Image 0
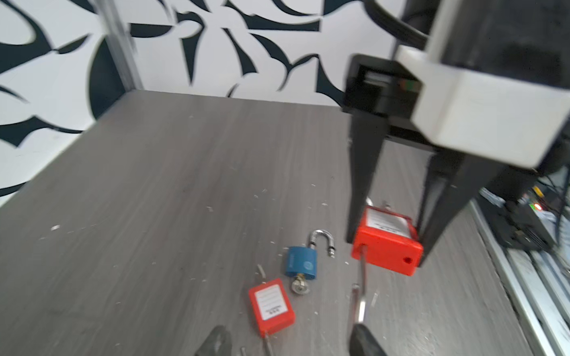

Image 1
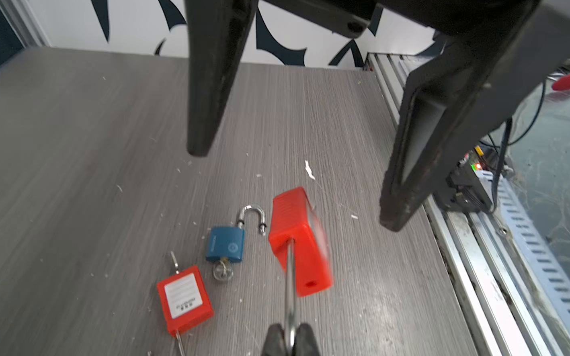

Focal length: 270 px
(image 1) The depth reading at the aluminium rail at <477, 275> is 11.7 inches.
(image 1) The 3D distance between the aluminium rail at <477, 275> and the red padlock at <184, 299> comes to 12.3 inches.
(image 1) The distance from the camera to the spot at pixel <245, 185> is 14.2 inches.
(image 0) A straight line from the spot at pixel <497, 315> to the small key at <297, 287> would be 9.1 inches long.
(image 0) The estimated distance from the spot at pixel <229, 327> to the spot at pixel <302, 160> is 11.4 inches.
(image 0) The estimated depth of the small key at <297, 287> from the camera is 12.6 inches.
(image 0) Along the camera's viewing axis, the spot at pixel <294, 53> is 25.4 inches out.
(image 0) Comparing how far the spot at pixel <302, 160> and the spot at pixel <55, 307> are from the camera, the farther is the spot at pixel <302, 160>.
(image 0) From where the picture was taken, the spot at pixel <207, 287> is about 12.7 inches away.
